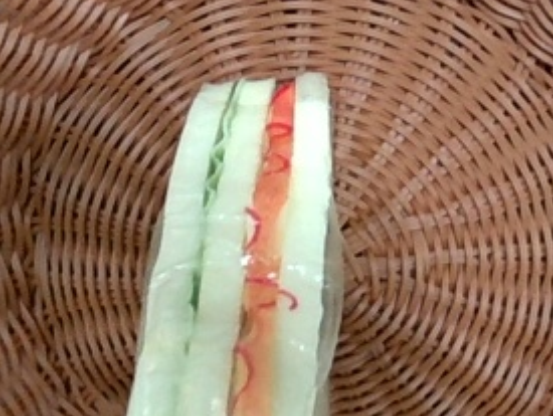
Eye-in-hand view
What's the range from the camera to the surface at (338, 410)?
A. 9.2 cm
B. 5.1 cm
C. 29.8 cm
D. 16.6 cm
C

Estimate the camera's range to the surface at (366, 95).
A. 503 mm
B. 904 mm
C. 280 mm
C

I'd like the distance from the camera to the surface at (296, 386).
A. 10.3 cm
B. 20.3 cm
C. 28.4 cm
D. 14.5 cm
B

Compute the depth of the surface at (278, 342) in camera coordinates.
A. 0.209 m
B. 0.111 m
A

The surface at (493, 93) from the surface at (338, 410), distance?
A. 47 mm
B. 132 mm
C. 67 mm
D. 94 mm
B

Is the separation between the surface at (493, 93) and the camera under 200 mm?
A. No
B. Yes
A

